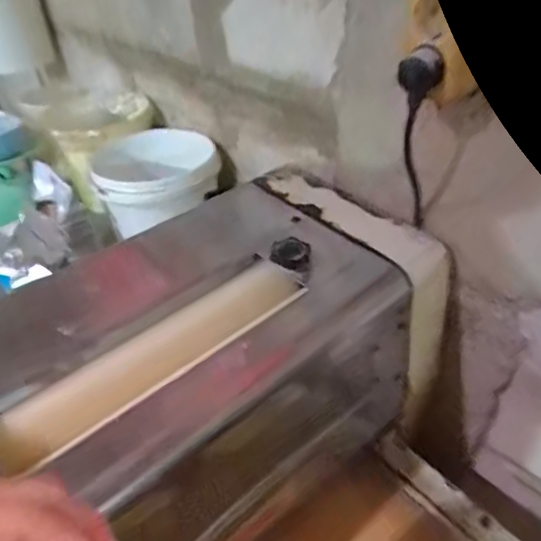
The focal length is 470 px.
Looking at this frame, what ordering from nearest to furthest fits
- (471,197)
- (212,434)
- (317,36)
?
1. (212,434)
2. (471,197)
3. (317,36)

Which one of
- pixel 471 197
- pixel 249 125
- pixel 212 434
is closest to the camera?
pixel 212 434

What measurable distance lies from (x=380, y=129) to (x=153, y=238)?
0.318 metres

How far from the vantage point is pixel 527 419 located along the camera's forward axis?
640 mm

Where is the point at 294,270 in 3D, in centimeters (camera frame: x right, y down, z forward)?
(2.8, 0.0, 53.9)

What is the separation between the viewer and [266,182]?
66.9 cm

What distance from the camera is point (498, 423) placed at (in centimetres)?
67.5

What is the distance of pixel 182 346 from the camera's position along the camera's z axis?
0.515 m

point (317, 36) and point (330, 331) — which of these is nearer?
point (330, 331)

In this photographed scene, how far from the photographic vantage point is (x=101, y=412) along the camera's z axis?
1.549 ft

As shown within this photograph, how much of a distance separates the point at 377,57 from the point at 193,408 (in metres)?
0.434

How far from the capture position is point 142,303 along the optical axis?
514mm

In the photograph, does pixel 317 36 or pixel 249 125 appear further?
pixel 249 125

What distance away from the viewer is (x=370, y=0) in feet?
1.685

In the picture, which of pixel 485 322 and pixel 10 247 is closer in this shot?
pixel 485 322

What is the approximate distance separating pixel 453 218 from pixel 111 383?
0.431 m

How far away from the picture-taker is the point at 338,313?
50.2 cm

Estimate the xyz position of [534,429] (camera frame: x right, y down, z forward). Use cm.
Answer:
(35.7, 21.6, 64.0)

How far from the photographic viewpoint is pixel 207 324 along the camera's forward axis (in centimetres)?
52.6

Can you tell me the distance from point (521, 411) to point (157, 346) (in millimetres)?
495

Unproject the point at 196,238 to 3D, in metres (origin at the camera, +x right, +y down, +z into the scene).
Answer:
(-0.091, -0.039, 0.585)

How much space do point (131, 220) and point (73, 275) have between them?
0.241 meters
